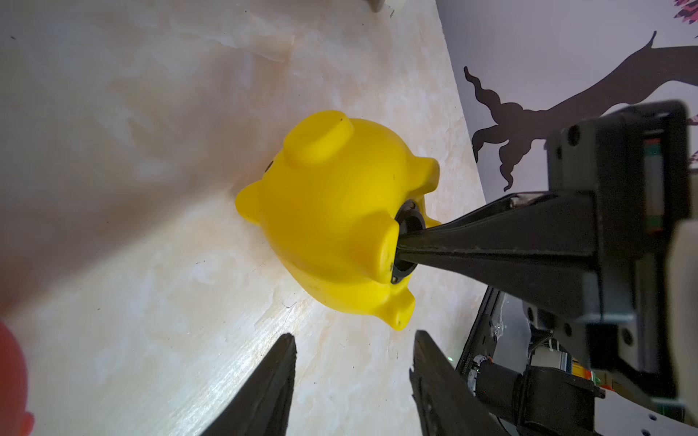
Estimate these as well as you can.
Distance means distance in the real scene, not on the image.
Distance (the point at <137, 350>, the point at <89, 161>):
0.095 m
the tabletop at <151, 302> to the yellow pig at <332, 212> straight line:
0.115 m
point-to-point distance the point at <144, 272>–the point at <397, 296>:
0.139 m
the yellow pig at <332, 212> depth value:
0.110 m
